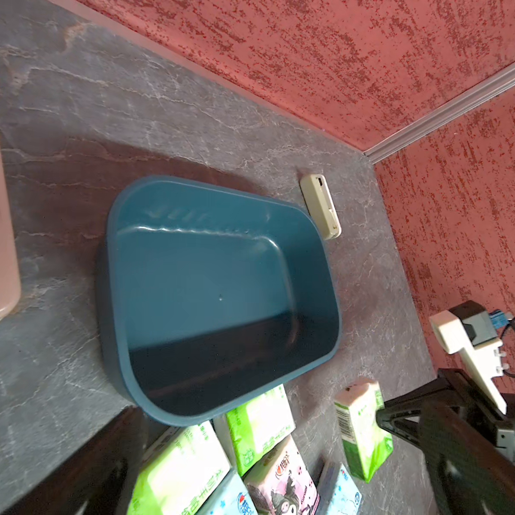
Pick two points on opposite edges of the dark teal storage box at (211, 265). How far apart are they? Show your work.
True size ≈ 16.4 cm
Edge pixels: (199, 183), (232, 408)
Size in pixels = sqrt((232 - 199)^2 + (408 - 183)^2) = 227 px
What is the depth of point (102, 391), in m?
0.205
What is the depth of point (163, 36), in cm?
35.8
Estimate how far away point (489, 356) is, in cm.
27.1
